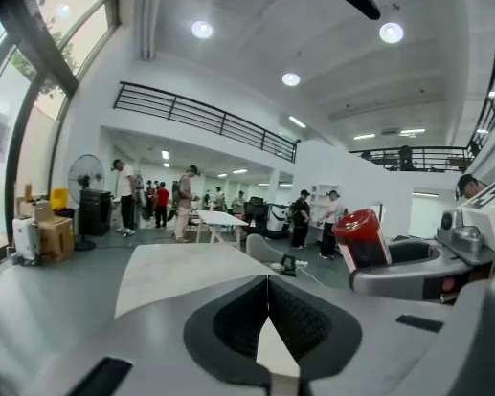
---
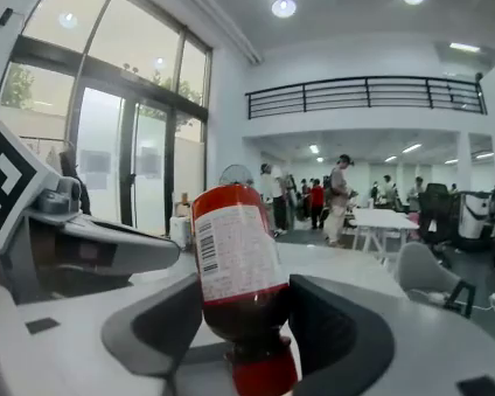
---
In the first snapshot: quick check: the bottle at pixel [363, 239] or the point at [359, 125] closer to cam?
bottle at pixel [363, 239]

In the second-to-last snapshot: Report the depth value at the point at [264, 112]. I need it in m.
4.9

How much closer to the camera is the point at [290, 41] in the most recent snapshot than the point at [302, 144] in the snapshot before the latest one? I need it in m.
1.4

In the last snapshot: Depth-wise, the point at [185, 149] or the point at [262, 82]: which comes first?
point at [185, 149]

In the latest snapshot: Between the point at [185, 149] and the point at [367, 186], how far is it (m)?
6.7

